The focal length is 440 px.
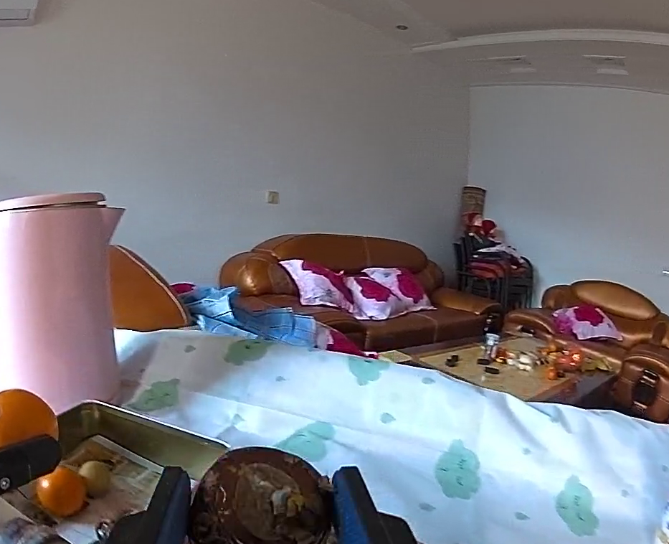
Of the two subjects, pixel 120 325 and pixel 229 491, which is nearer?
pixel 229 491

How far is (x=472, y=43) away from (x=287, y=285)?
9.636 ft

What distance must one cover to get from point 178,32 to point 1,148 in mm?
1340

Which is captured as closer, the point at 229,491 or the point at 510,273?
the point at 229,491

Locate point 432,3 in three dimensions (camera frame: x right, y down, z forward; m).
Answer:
(0.892, -2.263, 3.132)

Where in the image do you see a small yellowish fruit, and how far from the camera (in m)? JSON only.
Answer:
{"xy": [95, 478], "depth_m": 0.256}

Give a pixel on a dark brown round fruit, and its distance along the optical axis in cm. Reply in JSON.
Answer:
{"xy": [259, 513], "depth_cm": 9.5}

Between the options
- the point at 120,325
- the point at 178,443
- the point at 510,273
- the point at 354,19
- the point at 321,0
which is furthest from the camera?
the point at 510,273

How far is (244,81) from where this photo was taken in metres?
2.853

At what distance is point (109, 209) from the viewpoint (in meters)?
0.394

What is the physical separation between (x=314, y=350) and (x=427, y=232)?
392.9cm

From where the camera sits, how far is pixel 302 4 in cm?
310.5

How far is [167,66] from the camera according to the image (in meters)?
2.475

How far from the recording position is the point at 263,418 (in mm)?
413

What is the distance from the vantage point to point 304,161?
3248mm

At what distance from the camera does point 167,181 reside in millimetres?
2561

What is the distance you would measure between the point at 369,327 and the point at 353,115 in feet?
6.330

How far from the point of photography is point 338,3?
324.5 centimetres

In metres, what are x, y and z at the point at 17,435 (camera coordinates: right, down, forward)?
(-0.139, 0.067, 0.147)
